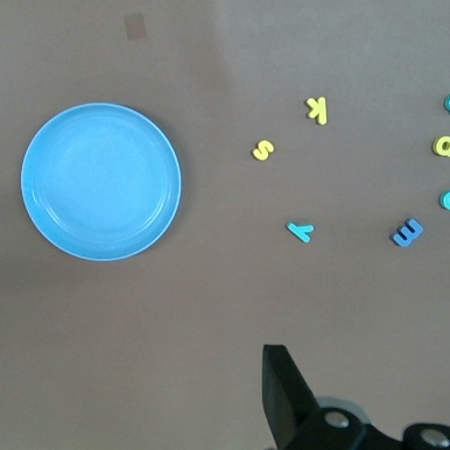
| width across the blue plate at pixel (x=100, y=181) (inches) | 7.8 |
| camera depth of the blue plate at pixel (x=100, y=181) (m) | 0.576 |
